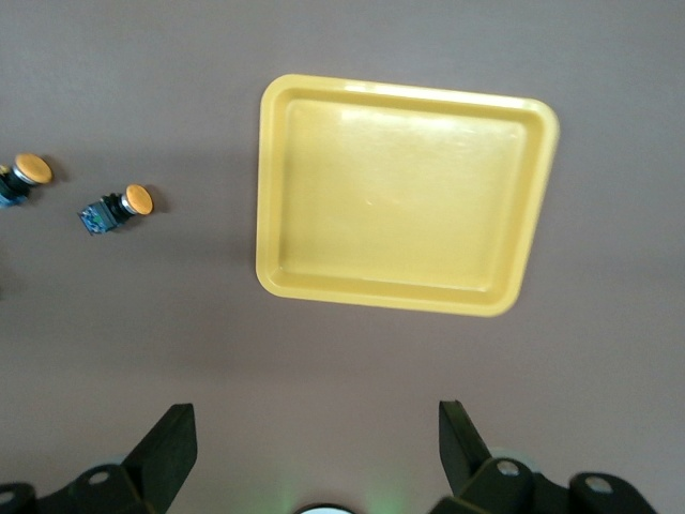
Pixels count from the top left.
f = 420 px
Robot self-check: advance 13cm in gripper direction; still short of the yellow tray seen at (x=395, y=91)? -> Yes.
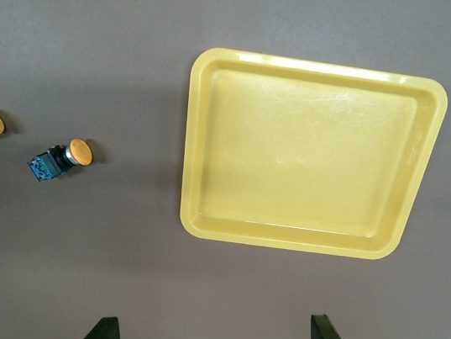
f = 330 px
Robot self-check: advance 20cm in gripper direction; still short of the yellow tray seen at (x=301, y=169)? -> Yes.
